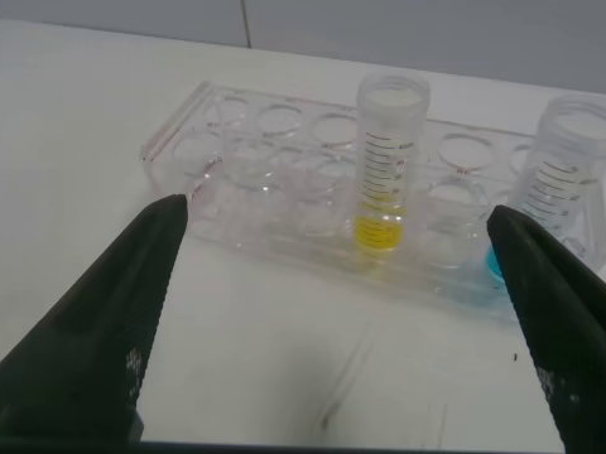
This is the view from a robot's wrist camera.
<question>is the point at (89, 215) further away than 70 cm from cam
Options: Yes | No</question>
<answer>No</answer>
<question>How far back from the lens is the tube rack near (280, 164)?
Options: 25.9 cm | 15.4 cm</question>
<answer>25.9 cm</answer>
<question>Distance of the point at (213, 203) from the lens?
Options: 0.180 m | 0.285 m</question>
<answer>0.285 m</answer>
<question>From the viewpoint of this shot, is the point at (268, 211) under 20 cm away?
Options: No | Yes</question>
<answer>No</answer>
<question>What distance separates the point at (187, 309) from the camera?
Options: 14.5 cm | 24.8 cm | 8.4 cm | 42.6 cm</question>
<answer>24.8 cm</answer>
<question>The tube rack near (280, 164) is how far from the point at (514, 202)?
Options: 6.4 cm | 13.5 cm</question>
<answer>13.5 cm</answer>
